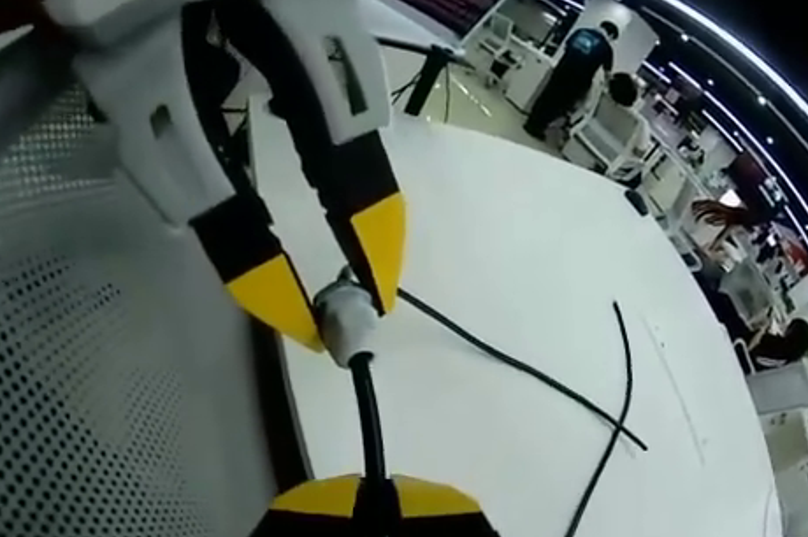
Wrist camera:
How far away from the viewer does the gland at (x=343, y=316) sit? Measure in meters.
0.123 m
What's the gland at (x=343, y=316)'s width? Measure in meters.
0.021 m
